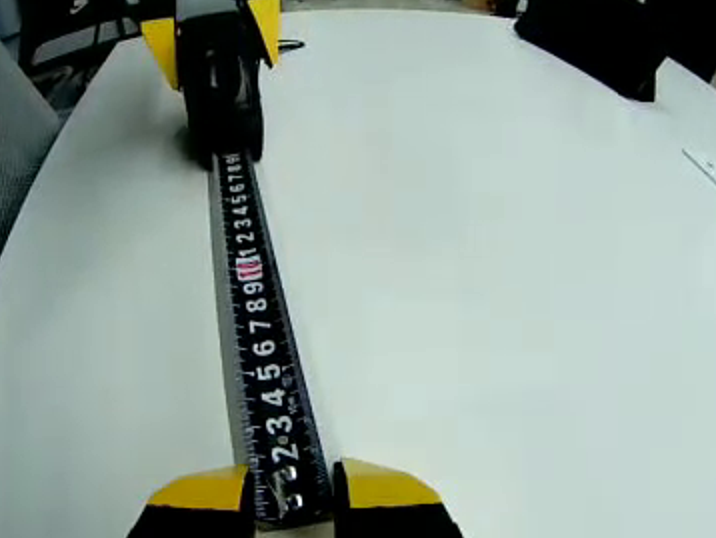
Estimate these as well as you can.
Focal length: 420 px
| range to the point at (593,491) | 0.13 m |
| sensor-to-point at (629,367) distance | 0.16 m |
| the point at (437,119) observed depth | 0.31 m |
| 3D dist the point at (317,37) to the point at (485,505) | 0.48 m |
